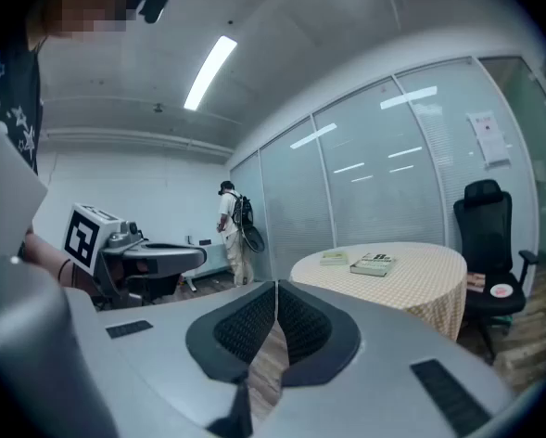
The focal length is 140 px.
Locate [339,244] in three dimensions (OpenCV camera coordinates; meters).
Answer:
(0.732, 0.286, 1.441)

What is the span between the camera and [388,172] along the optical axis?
40.63 inches

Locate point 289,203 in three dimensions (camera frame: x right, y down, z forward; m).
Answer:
(0.230, -0.211, 1.905)

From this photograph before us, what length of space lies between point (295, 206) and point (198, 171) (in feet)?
7.677

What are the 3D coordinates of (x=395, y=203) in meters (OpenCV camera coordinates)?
(1.114, -0.128, 1.022)

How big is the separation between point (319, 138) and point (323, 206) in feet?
2.739

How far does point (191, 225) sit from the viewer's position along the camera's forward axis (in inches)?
102.39

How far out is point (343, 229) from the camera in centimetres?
140.6

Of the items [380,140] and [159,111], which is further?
[159,111]

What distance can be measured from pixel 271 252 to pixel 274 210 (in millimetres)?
697

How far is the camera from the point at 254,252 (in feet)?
8.375

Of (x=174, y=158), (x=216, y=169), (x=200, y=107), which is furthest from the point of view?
(x=216, y=169)

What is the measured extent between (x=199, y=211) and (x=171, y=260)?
9.725 feet

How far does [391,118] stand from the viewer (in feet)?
2.977

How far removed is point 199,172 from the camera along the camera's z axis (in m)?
2.806

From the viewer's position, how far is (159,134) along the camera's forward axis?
185.7cm

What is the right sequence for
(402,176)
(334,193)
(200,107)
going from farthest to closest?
(200,107)
(334,193)
(402,176)

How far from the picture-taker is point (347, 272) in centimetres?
63.6

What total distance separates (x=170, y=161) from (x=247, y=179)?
173.5 centimetres

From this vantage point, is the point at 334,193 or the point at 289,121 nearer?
the point at 334,193

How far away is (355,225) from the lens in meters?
1.310

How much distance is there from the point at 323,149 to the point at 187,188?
2.635m

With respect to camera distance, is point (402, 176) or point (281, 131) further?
point (281, 131)
